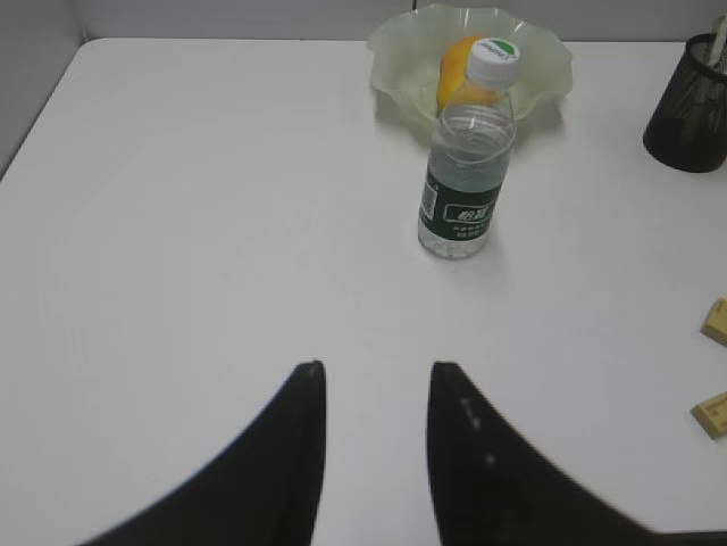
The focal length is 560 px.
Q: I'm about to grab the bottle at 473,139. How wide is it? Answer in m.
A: Roughly 0.054m.
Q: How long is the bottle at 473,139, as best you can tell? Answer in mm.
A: 168mm.
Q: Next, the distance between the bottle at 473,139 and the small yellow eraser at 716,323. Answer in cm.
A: Straight line: 22.3cm.
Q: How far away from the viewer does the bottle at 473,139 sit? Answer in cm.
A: It's about 37.2cm away.
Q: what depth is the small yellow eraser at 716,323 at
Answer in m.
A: It's 0.405m away.
